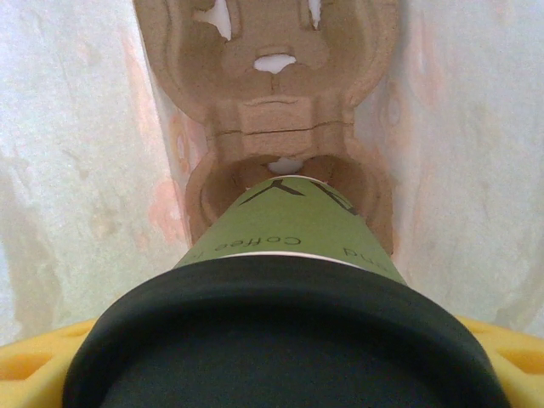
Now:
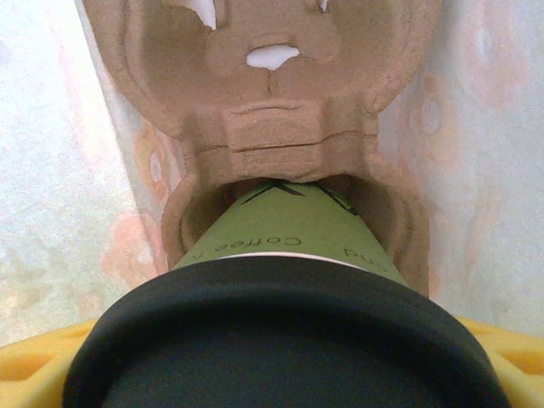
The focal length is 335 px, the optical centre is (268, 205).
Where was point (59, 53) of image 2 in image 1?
[125, 57]
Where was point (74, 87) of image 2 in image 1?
[133, 82]
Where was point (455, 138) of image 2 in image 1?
[409, 128]
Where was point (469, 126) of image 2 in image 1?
[419, 119]
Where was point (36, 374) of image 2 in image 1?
on the gripper
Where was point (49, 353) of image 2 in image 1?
on the gripper
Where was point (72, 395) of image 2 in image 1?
on the gripper
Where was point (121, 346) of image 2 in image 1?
on the gripper
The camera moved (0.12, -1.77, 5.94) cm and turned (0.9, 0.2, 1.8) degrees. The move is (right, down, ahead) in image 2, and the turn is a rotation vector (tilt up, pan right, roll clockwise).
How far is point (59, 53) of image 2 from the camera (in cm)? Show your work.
Match in image 1: (125, 57)
Lens distortion: small
Corrected for the turn = (125, 57) rotated by (-0.9, -0.2, -1.8) degrees = (120, 68)
Parallax in x = 120 - 59 = 61 px
Pixels from centre = 120 - 268 = -148 px
Depth = (focal length * move right - pixels from centre * move ahead) / parallax = (335 * 0.12 - (-148) * 5.94) / 61 = (40.2 - (-879.12)) / 61 = 919.32 / 61 = 15.1 cm
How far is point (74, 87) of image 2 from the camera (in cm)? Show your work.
Match in image 1: (133, 82)
Lens distortion: small
Corrected for the turn = (133, 82) rotated by (-0.9, -0.2, -1.8) degrees = (129, 92)
Parallax in x = 129 - 74 = 55 px
Pixels from centre = 129 - 268 = -139 px
Depth = (focal length * move right - pixels from centre * move ahead) / parallax = (335 * 0.12 - (-139) * 5.94) / 55 = (40.2 - (-825.66)) / 55 = 865.86 / 55 = 15.7 cm
